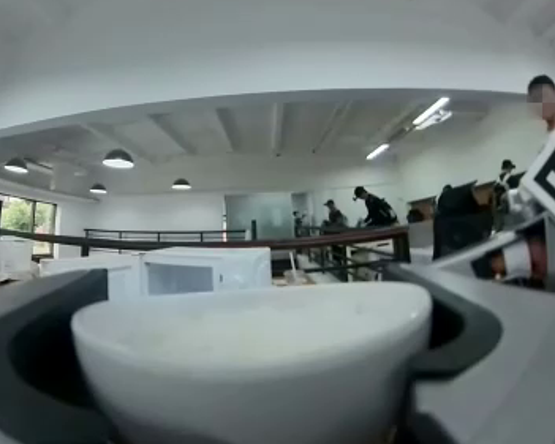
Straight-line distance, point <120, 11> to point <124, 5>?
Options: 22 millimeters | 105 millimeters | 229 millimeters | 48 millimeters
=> 105 millimeters
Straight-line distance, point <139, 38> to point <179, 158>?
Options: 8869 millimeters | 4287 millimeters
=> 4287 millimeters
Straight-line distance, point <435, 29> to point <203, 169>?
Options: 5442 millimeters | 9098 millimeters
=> 5442 millimeters
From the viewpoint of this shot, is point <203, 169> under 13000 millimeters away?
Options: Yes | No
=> Yes
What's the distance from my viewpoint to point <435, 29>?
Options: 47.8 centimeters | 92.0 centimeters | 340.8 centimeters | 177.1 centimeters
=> 177.1 centimeters
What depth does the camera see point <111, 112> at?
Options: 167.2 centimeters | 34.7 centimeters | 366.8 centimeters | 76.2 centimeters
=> 167.2 centimeters
